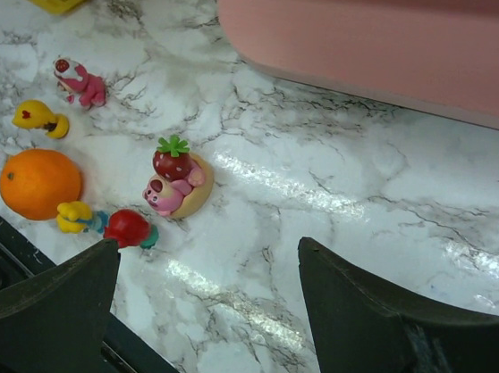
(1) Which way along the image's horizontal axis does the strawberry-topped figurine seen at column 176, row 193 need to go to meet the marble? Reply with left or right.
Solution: right
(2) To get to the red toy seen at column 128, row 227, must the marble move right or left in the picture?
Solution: left
